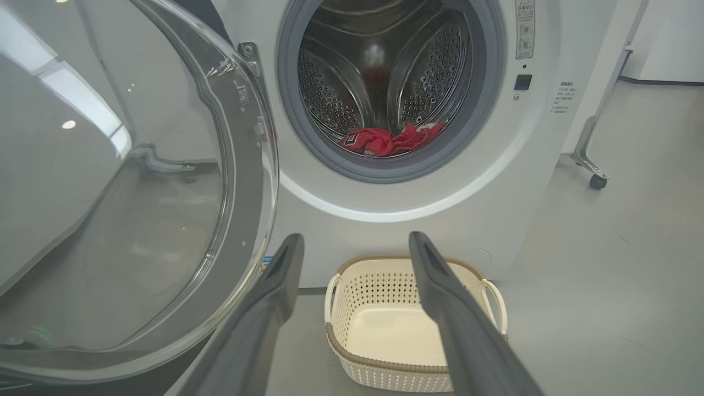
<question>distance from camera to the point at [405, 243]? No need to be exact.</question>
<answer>About 51cm from the camera.</answer>
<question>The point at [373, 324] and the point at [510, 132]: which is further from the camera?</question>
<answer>The point at [373, 324] sits farther back.</answer>
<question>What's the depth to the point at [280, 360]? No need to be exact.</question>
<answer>The point at [280, 360] sits about 48cm away.</answer>
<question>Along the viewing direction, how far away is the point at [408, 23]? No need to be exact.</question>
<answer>Maybe 55cm.</answer>
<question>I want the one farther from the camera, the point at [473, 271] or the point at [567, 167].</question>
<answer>The point at [567, 167] is deeper.</answer>
